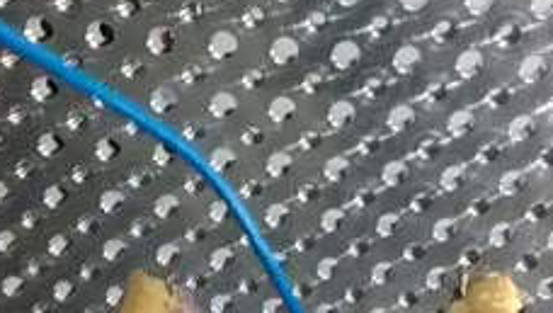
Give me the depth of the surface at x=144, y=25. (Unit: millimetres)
241 mm
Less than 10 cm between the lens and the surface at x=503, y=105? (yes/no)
No
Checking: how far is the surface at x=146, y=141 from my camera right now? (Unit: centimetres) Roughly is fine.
26 cm
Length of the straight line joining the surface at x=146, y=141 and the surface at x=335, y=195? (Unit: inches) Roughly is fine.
3 in
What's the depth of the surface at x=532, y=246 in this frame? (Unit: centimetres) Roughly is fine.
26 cm
